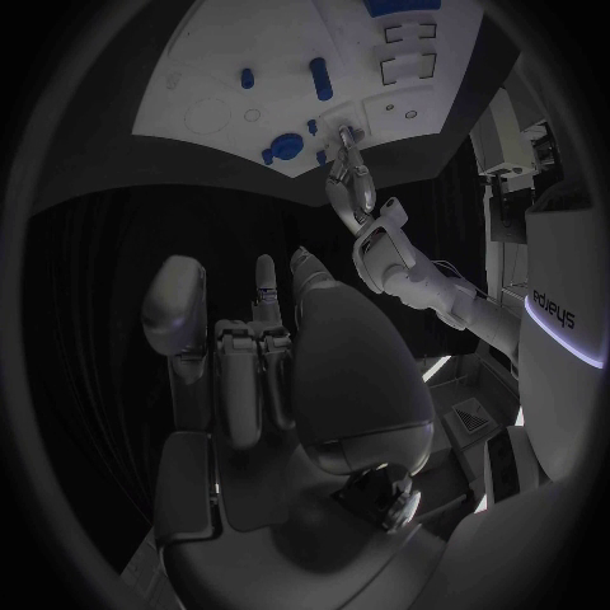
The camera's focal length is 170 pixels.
In this image, the depth of the surface at (188, 150) is roughly 20cm.
distance from the surface at (305, 191) to the surface at (188, 150) is roughly 45cm
From the camera's viewpoint, the closer of the surface at (233, 159) and the surface at (422, 351) is the surface at (233, 159).
The z-distance from the camera to the surface at (397, 308) is 116cm.
In this image, the depth of the surface at (305, 191) is roughly 58cm.
